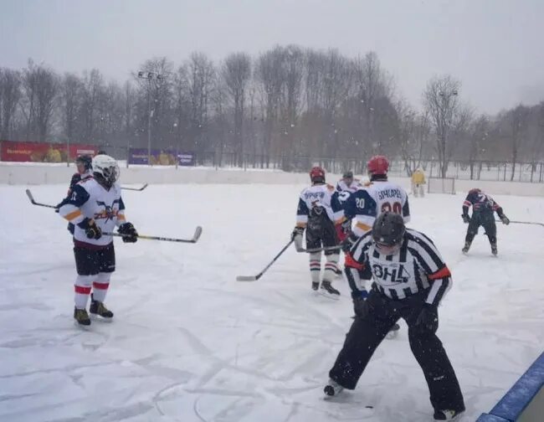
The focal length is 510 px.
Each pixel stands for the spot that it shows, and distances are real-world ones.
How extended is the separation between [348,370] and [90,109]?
42.3 meters

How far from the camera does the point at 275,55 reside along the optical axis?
47.8 meters

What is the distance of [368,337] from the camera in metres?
3.46

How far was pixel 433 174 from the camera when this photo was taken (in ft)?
125

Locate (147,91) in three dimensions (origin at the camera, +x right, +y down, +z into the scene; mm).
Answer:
(-10166, -9755, 41781)

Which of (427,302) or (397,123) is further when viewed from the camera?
(397,123)

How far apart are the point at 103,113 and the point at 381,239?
43605 millimetres

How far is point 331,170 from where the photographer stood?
40.5 meters

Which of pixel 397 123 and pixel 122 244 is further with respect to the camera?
pixel 397 123

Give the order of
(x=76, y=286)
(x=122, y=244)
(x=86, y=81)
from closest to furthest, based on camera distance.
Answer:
(x=76, y=286)
(x=122, y=244)
(x=86, y=81)

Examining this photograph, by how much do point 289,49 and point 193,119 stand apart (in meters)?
11.7

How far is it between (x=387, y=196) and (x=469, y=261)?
164 inches

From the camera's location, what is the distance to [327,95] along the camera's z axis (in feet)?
159

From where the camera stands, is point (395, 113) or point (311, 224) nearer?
point (311, 224)

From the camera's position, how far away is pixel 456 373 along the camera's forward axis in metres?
4.05

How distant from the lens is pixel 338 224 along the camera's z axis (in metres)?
6.43

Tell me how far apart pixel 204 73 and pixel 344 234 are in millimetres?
42754

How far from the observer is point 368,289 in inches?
257

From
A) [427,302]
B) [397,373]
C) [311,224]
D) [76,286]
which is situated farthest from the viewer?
[311,224]

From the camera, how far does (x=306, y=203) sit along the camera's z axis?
6.47 m

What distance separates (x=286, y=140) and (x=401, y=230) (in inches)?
1661

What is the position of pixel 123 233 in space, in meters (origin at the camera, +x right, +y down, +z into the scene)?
(-1.47, 0.22, 5.06)

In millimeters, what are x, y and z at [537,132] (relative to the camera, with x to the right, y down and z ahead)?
(21508, -6334, 41344)
